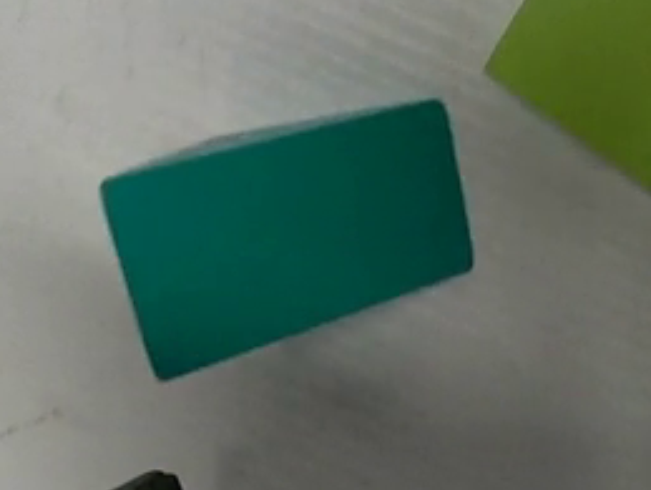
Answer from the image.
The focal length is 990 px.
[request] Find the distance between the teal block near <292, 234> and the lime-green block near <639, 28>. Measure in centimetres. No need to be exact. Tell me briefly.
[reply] roughly 5 centimetres
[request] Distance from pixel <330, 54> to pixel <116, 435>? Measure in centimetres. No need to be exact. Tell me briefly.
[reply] Around 7 centimetres, point to point.
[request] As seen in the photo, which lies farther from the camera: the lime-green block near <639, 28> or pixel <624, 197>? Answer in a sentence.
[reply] Pixel <624, 197> lies farther out.
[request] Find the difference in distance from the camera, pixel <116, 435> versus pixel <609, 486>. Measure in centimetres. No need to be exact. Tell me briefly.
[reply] About 2 centimetres further away.
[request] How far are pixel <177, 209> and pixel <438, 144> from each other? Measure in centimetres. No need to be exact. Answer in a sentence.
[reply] My estimate is 4 centimetres.
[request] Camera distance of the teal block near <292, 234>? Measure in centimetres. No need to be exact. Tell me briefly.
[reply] 13 centimetres or so.
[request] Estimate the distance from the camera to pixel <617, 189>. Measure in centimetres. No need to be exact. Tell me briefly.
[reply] Close to 14 centimetres.
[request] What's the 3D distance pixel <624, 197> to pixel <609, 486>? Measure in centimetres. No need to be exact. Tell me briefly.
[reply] Around 5 centimetres.
